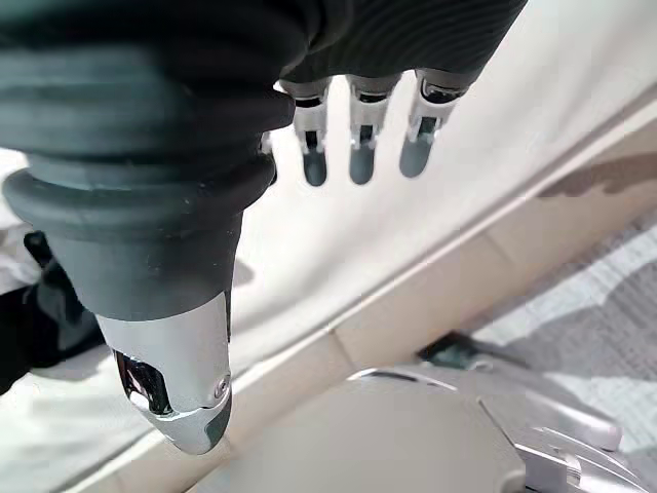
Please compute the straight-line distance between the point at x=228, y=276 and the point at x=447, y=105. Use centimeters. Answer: 10.7 centimeters
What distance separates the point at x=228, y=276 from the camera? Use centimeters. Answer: 7.3 centimeters
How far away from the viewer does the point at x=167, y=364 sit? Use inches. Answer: 2.9 inches
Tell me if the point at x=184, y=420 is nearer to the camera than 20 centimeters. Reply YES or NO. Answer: YES
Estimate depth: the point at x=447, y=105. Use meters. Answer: 0.124 meters
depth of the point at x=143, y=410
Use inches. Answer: 3.2 inches
